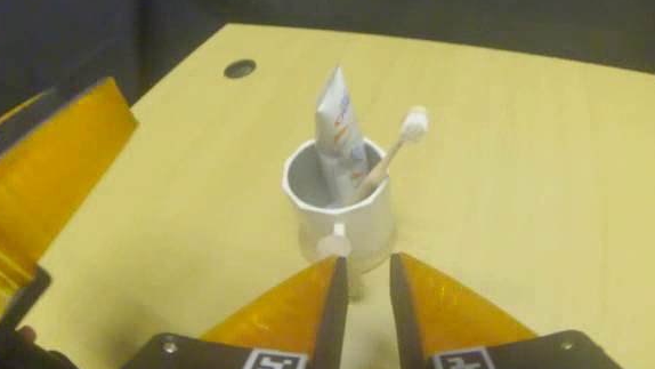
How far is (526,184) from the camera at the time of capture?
32.8 cm

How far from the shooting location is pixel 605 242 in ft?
0.895

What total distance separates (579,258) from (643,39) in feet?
1.363

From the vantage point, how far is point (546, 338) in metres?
0.078

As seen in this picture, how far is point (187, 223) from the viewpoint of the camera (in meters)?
0.372

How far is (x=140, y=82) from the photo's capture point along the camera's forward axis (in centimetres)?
82.8

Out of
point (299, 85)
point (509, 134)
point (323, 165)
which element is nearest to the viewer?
point (323, 165)

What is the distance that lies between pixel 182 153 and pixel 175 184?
51 mm

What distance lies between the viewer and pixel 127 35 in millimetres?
730

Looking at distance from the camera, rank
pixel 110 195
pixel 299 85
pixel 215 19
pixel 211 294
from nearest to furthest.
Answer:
pixel 211 294
pixel 110 195
pixel 299 85
pixel 215 19

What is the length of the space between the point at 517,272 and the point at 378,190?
0.161 m

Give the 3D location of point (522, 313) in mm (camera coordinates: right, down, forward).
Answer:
(155, 134, 263)

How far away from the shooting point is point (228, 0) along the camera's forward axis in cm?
68.5

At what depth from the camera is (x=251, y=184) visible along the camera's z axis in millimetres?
390

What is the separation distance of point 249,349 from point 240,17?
2.620 ft

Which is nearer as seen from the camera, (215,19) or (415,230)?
(415,230)

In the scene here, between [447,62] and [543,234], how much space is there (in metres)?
0.295

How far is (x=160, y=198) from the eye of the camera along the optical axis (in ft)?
1.301

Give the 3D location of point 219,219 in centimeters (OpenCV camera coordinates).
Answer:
(-11.1, 4.5, 37.0)

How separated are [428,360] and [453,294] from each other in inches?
1.70

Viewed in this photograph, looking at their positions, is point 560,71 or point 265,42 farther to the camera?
point 265,42

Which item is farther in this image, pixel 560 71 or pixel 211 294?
pixel 560 71

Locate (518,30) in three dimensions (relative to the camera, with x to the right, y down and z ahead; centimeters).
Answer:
(29.8, -26.2, 46.6)
